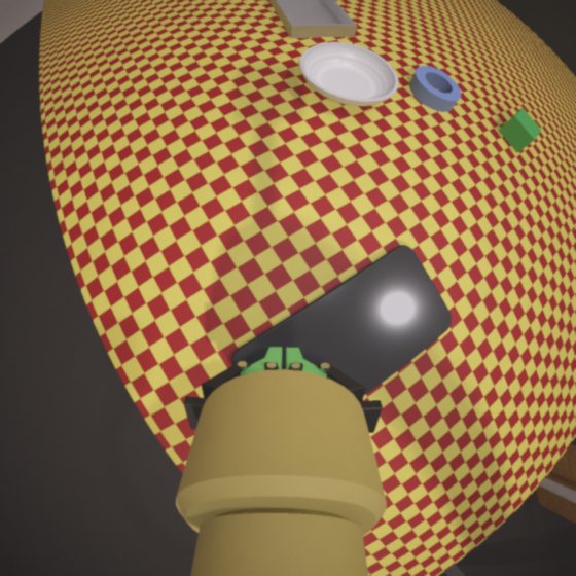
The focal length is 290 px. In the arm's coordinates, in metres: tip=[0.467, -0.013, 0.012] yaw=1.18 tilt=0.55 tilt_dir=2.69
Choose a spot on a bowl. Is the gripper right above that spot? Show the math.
Bowl: at (349, 74)
Where the gripper would land: (283, 360)
Gap right in the picture ≈ 0.057 m
Gap up in the picture ≈ 0.257 m
Picture right, in the arm's axes = (cos(yaw), sin(yaw)) = (cos(1.18), sin(1.18)) = (0.381, 0.925)
Picture up, in the arm's axes = (-sin(yaw), cos(yaw)) = (-0.925, 0.381)
Move = gap right · picture right + gap up · picture up = 0.057 · (0.381, 0.925) + 0.257 · (-0.925, 0.381) = (-0.216, 0.151) m
New position = tip + move = (0.467, -0.013) + (-0.216, 0.151) = (0.251, 0.138) m
Length of the move = √((-0.216)² + 0.151²) = 0.264 m
Lined up (within 0.02 m)? 0.264 ≥ 0.02, so no
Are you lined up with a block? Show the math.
Block: at (519, 131)
Where the gripper would land: (283, 360)
Gap right in the picture ≈ 0.247 m
Gap up in the picture ≈ 0.220 m
Picture right, in the arm's axes = (cos(yaw), sin(yaw)) = (cos(1.18), sin(1.18)) = (0.381, 0.925)
Picture up, in the arm's axes = (-sin(yaw), cos(yaw)) = (-0.925, 0.381)
Move = gap right · picture right + gap up · picture up = 0.247 · (0.381, 0.925) + 0.220 · (-0.925, 0.381) = (-0.109, 0.312) m
New position = tip + move = (0.467, -0.013) + (-0.109, 0.312) = (0.358, 0.299) m
Length of the move = √((-0.109)² + 0.312²) = 0.330 m
Lined up (within 0.02 m)? 0.330 ≥ 0.02, so no
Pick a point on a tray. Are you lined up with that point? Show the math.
Tray: at (314, 15)
Where the gripper would land: (283, 360)
Gap right in the picture ≈ 0.028 m
Gap up in the picture ≈ 0.384 m
Picture right, in the arm's axes = (cos(yaw), sin(yaw)) = (cos(1.18), sin(1.18)) = (0.381, 0.925)
Picture up, in the arm's axes = (-sin(yaw), cos(yaw)) = (-0.925, 0.381)
Move = gap right · picture right + gap up · picture up = 0.028 · (0.381, 0.925) + 0.384 · (-0.925, 0.381) = (-0.345, 0.172) m
New position = tip + move = (0.467, -0.013) + (-0.345, 0.172) = (0.122, 0.159) m
Length of the move = √((-0.345)² + 0.172²) = 0.385 m
Lined up (within 0.02 m)? 0.385 ≥ 0.02, so no
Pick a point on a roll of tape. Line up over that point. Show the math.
Roll of tape: at (431, 95)
Where the gripper would land: (283, 360)
Gap right in the picture ≈ 0.137 m
Gap up in the picture ≈ 0.236 m
Picture right, in the arm's axes = (cos(yaw), sin(yaw)) = (cos(1.18), sin(1.18)) = (0.381, 0.925)
Picture up, in the arm's axes = (-sin(yaw), cos(yaw)) = (-0.925, 0.381)
Move = gap right · picture right + gap up · picture up = 0.137 · (0.381, 0.925) + 0.236 · (-0.925, 0.381) = (-0.166, 0.217) m
New position = tip + move = (0.467, -0.013) + (-0.166, 0.217) = (0.301, 0.204) m
Length of the move = √((-0.166)² + 0.217²) = 0.273 m
Lined up before the move (within 0.02 m)? 0.273 ≥ 0.02, so no
